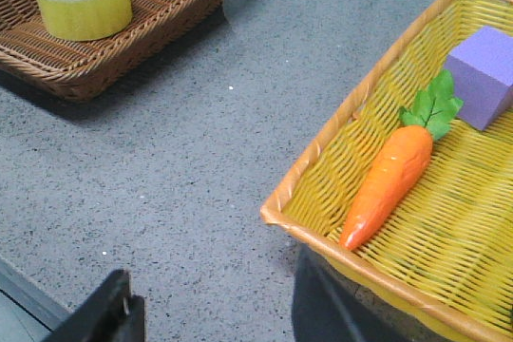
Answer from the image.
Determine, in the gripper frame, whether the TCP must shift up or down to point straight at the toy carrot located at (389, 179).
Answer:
For pointing at the toy carrot located at (389, 179), the required vertical shift in the tool frame is down.
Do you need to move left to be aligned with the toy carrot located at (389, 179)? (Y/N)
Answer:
N
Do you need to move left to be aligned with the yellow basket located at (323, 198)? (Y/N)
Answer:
N
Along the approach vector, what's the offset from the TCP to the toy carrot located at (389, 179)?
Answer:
Around 0.249 metres forward.
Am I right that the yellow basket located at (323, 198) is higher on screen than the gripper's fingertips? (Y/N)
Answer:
Y.
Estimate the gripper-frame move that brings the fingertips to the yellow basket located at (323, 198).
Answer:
It's 0.085 metres right, 0.074 metres down and 0.232 metres forward in the gripper's frame.
